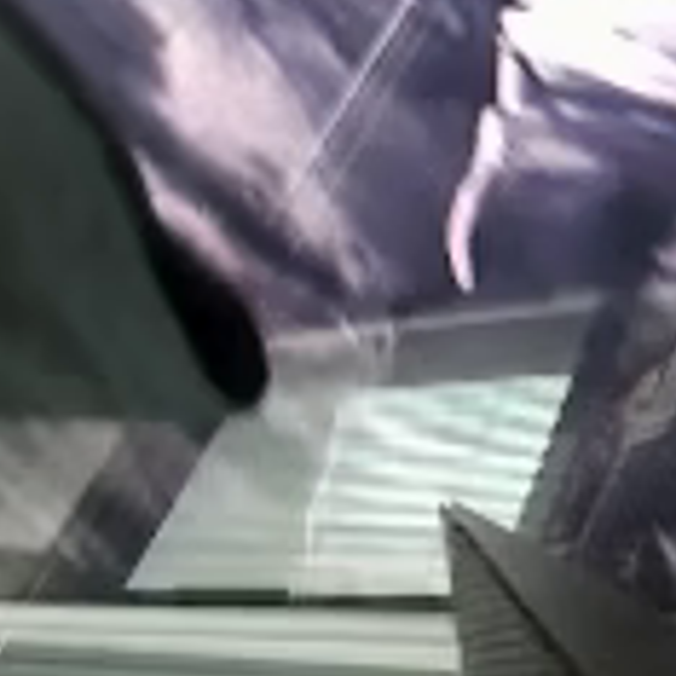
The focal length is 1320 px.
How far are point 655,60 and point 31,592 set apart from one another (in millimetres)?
204

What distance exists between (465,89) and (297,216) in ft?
0.122

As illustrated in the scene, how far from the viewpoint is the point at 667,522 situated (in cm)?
22.5

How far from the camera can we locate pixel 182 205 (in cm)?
21.9

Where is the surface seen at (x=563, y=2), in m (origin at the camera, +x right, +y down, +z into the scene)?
(0.028, -0.043, 0.175)

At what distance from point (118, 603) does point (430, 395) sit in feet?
0.376

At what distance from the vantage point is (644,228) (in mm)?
192

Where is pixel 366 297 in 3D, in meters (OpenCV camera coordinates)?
(0.005, -0.007, 0.218)

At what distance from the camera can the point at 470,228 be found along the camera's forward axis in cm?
20.2

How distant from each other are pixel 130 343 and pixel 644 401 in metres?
0.092

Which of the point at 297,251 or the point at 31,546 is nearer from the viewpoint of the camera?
the point at 297,251

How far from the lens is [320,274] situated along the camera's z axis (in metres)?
0.218

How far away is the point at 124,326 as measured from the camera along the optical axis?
0.243 meters

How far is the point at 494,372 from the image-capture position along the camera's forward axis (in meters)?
0.218

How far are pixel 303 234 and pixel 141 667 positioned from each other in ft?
0.482

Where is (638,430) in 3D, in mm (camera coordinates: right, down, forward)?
(46, 14, 215)

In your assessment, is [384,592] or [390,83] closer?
[390,83]

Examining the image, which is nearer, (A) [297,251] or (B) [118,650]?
(A) [297,251]

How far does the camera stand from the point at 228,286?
0.227 meters

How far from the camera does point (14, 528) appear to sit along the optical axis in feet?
0.984

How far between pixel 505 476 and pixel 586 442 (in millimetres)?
18
